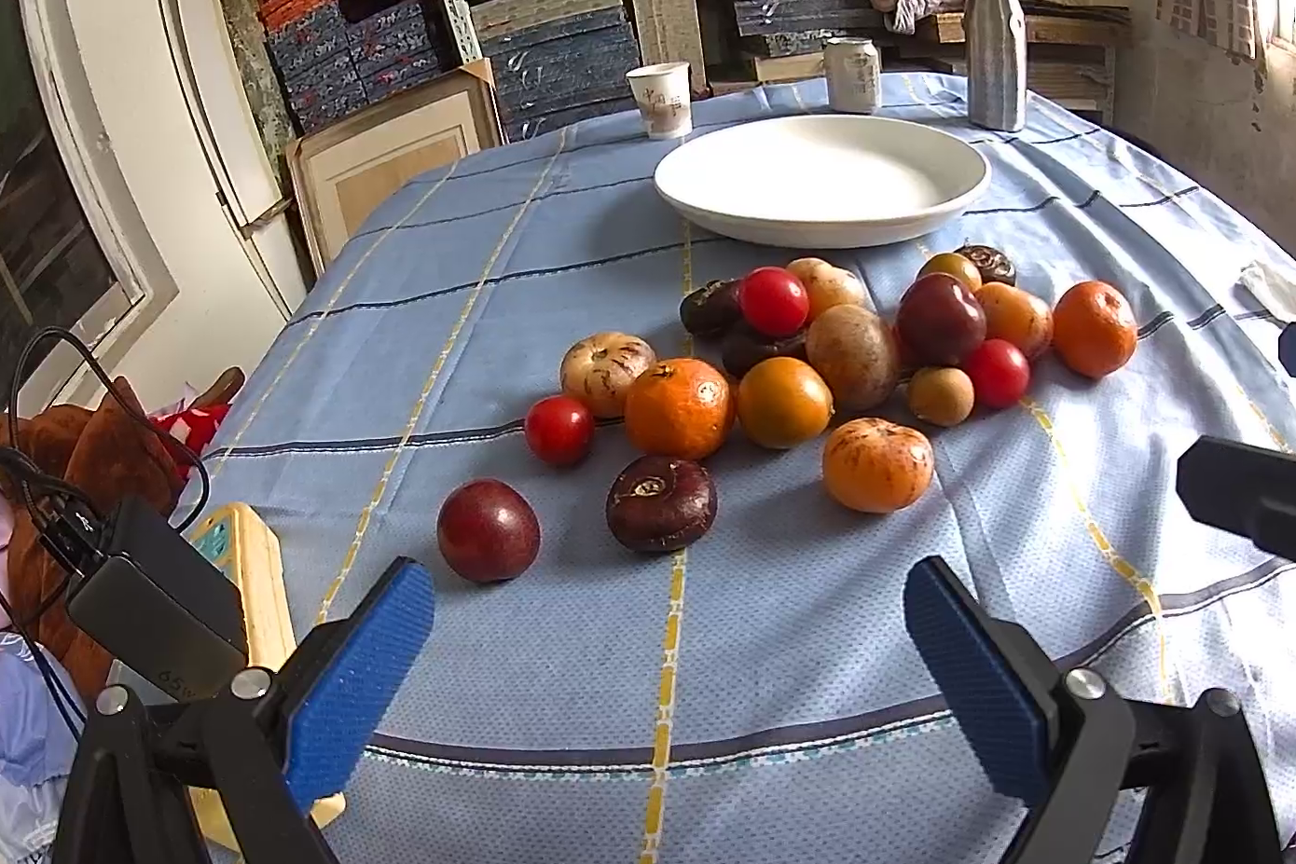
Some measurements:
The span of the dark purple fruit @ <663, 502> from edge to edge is 4.1 cm.
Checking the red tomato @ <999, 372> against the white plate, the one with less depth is the red tomato.
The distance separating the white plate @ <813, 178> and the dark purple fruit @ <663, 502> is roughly 34.4 cm.
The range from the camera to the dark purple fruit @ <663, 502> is 20.7 cm.
